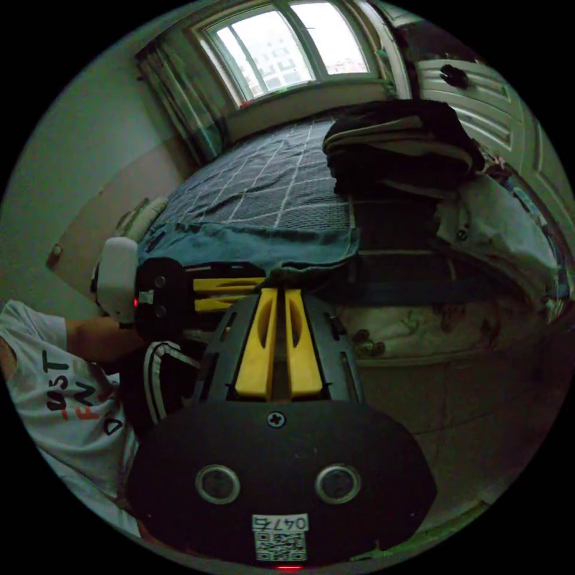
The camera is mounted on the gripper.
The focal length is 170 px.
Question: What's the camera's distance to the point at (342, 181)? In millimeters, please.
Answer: It's 368 mm away.

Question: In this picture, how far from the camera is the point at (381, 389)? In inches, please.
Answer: It's about 7.9 in away.

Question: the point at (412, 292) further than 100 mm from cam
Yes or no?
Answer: yes

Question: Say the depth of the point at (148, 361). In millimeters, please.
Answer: The point at (148, 361) sits about 275 mm away.

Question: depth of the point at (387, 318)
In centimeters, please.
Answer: About 23.8 cm from the camera.

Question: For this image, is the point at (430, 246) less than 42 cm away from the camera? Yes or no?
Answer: yes

